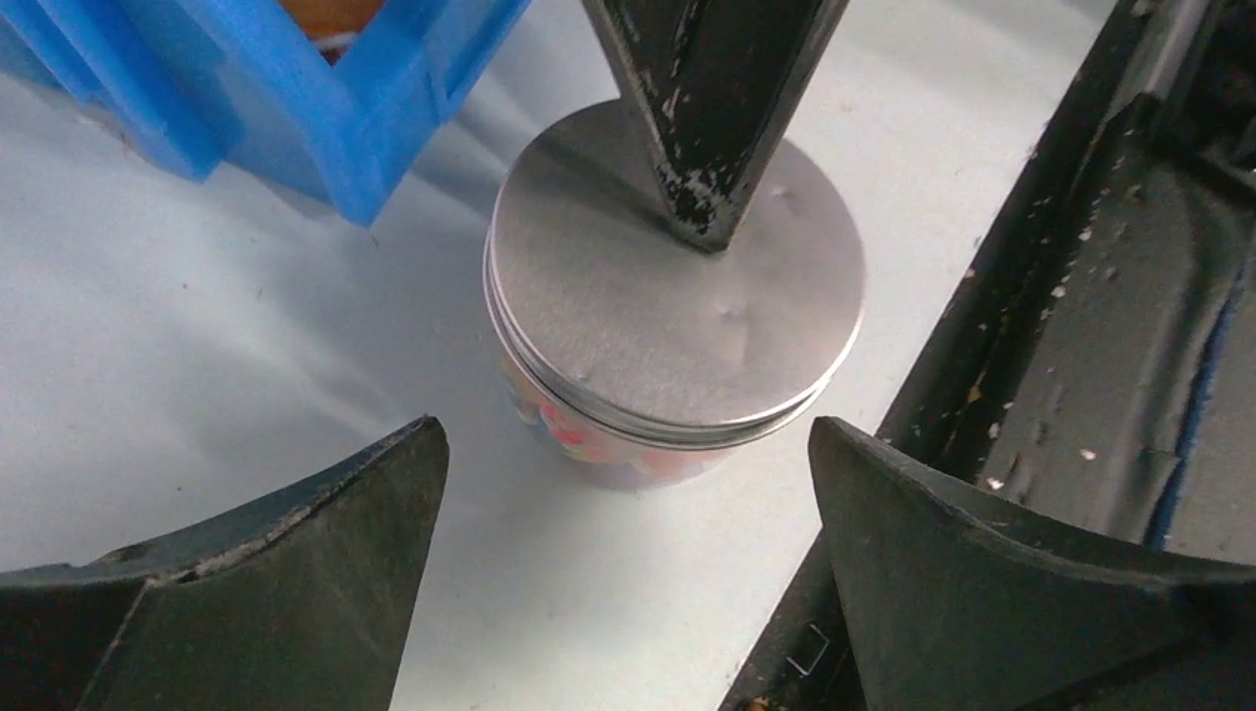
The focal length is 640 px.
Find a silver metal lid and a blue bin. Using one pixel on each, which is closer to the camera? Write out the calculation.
Silver metal lid: at (686, 341), depth ≈ 12.6 cm
Blue bin: at (211, 77), depth ≈ 14.9 cm
Comparison: 12.6 < 14.9
Answer: silver metal lid
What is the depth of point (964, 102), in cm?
26.4
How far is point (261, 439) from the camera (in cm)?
16.7
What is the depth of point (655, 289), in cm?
12.9
